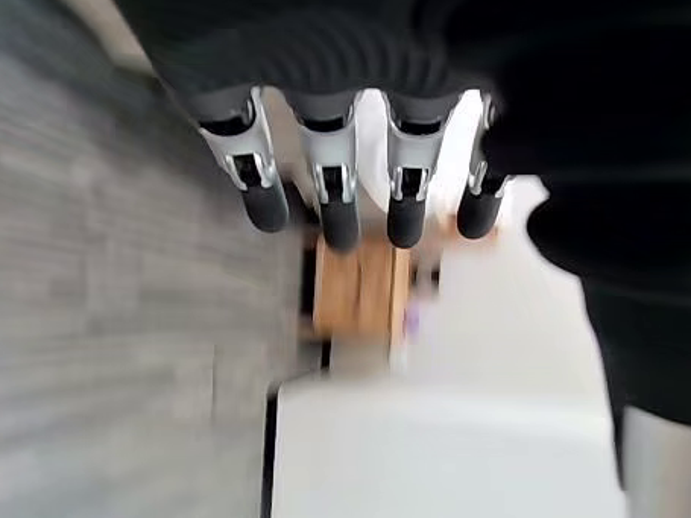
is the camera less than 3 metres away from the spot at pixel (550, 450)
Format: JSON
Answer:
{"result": true}
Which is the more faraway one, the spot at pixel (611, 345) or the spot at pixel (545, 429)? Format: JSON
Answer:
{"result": "spot at pixel (545, 429)"}
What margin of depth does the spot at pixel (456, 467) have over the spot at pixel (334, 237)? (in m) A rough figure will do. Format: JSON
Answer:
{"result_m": 1.2}
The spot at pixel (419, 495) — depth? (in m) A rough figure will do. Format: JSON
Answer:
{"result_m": 1.4}
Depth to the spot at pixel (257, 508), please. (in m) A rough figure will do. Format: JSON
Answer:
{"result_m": 1.5}
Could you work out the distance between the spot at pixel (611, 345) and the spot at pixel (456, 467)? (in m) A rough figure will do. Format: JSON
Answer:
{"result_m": 1.5}
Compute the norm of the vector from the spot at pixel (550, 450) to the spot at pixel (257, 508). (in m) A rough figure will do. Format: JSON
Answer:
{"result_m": 1.0}
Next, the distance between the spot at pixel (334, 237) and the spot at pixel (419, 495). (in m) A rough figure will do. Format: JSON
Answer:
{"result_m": 1.5}
